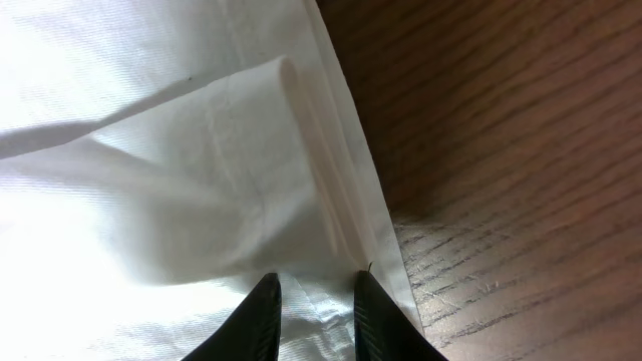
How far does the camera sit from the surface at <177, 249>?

Depth: 3.8 inches.

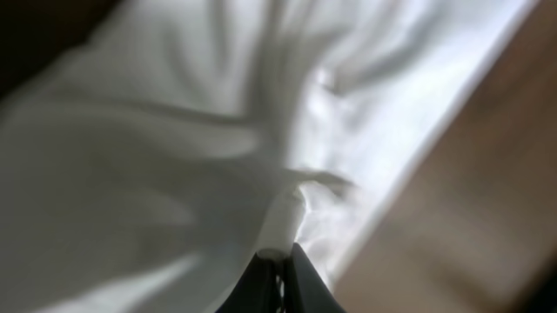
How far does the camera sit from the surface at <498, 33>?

Depth: 6.0 inches.

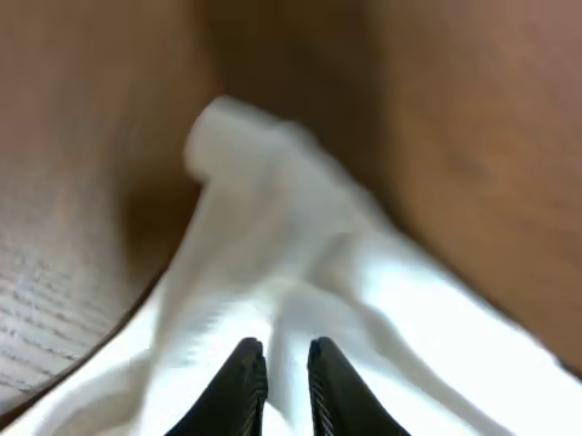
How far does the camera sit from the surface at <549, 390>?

Depth: 8.3 inches.

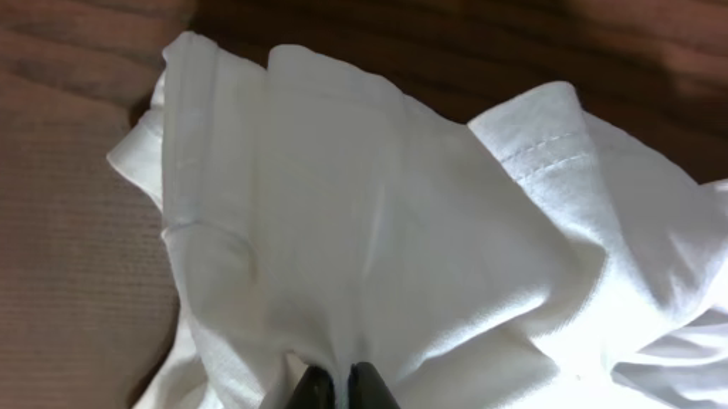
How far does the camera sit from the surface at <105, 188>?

Depth: 7.1 inches.

